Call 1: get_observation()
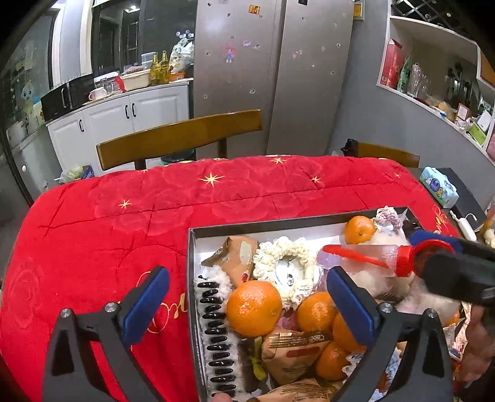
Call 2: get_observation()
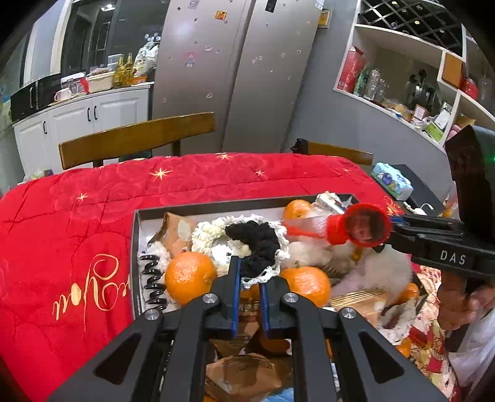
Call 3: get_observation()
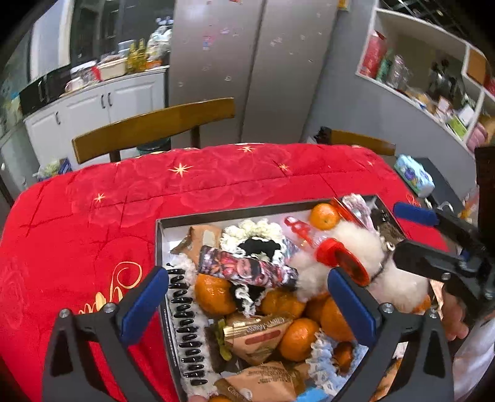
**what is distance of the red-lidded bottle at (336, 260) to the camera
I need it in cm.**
13.1 cm

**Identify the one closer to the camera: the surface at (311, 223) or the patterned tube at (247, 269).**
The patterned tube at (247, 269)

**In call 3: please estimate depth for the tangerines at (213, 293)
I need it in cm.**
12.4 cm

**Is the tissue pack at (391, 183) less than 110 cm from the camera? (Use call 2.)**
Yep

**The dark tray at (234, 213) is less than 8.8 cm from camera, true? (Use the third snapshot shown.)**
Nope

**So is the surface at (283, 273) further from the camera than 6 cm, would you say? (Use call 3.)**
Yep

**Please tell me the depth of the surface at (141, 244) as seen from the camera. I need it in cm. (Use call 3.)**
18.4 cm

